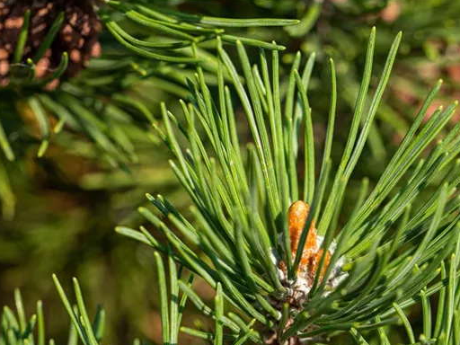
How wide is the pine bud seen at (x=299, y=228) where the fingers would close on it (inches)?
0.2 in

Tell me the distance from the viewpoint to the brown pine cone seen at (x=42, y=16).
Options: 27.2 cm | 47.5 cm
27.2 cm

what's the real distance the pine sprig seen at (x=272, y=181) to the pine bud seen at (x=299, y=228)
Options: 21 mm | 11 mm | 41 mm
11 mm

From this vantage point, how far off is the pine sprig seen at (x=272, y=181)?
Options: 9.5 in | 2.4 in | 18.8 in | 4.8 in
9.5 in

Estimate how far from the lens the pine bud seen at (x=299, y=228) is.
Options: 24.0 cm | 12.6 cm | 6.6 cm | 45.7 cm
24.0 cm

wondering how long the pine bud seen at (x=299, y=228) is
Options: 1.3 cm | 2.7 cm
1.3 cm

